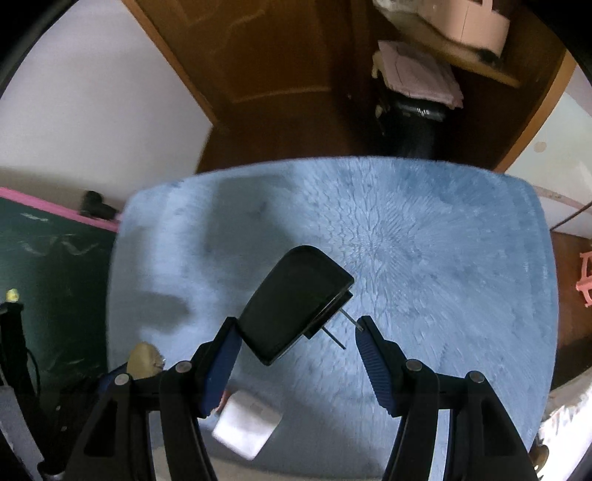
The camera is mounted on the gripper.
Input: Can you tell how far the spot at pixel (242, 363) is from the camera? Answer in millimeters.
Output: 217 mm
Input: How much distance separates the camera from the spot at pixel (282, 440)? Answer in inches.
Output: 7.5 in
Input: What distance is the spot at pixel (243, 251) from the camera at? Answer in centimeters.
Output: 24.4 cm
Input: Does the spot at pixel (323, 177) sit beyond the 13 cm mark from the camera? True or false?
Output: true
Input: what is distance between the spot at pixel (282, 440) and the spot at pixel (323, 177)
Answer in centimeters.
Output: 29.4 cm
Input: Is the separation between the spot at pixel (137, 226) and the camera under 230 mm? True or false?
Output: false
